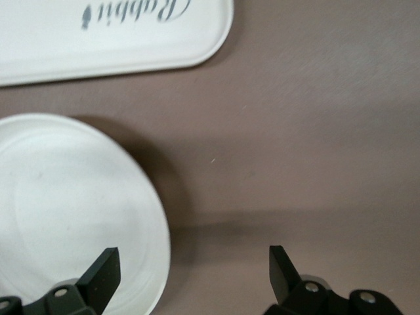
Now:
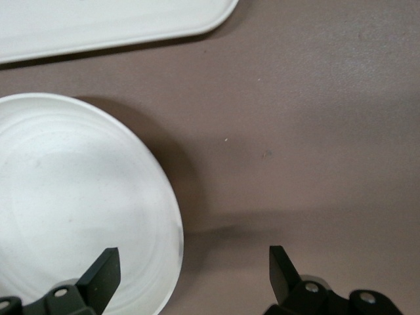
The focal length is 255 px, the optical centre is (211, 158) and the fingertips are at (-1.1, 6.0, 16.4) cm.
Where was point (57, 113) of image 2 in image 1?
[59, 131]
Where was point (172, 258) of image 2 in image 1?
[163, 258]
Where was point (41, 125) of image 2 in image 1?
[44, 141]
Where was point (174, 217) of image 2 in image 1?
[162, 221]
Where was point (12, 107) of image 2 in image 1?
[18, 124]
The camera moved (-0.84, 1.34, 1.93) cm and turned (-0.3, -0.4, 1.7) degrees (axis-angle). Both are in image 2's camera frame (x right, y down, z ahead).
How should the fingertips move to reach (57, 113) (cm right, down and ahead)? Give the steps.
Match in image 1: (59, 131)
Lens distortion: small
Without the rotation = (59, 131) rotated by (0.3, 0.4, -1.7) degrees = (61, 134)
Disparity in y = 134 - 113 = 21 px
Pixels from centre = 134 - 158 = -24 px
Depth = (focal length * move down - pixels from centre * move ahead) / disparity = (255 * 1.34 - (-24) * 1.93) / 21 = (341.7 - (-46.32)) / 21 = 388.02 / 21 = 18.5 cm
Right of the camera = (x - centre x) * depth / focal length = (57 - 211) * 18.5 / 255 = -11.2 cm
Down from the camera = (y - centre y) * depth / focal length = (113 - 158) * 18.5 / 255 = -3.3 cm
From the fingertips = (right, down, depth) - fingertips = (-11.2, -3.3, 18.5) - (-1.1, 6.0, 16.4) = (-10.1, -9.3, 2.1) cm
Would closing now pinch that exact spot? no
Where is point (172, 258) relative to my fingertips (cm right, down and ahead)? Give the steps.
Match in image 1: (163, 258)
Lens distortion: small
Without the rotation = (163, 258) rotated by (0.3, 0.4, -1.7) degrees = (168, 258)
Disparity in x = 168 - 172 = -4 px, too small to triangulate
Depth: about 19.0 cm
Right of the camera = (x - centre x) * depth / focal length = (172 - 211) * 19.0 / 255 = -2.9 cm
Down from the camera = (y - centre y) * depth / focal length = (258 - 158) * 19.0 / 255 = 7.5 cm
From the fingertips = (right, down, depth) - fingertips = (-2.9, 7.5, 19.0) - (-1.1, 6.0, 16.4) = (-1.8, 1.5, 2.6) cm
Would closing now pinch that exact spot? no
